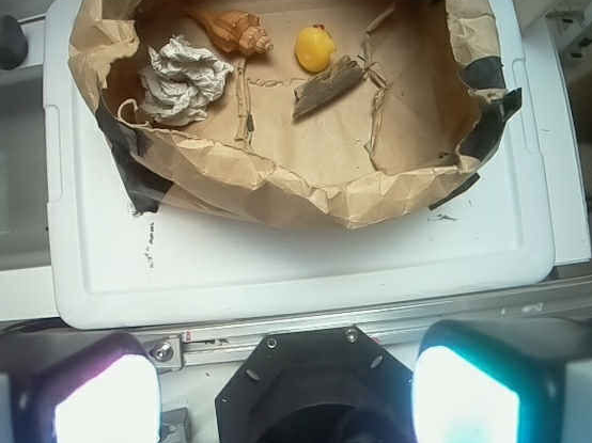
[INFO] depth of the chip near (327, 85): 26.7cm
[INFO] pixel (93, 298) depth value: 25.3cm
[INFO] pixel (157, 313) depth value: 25.5cm
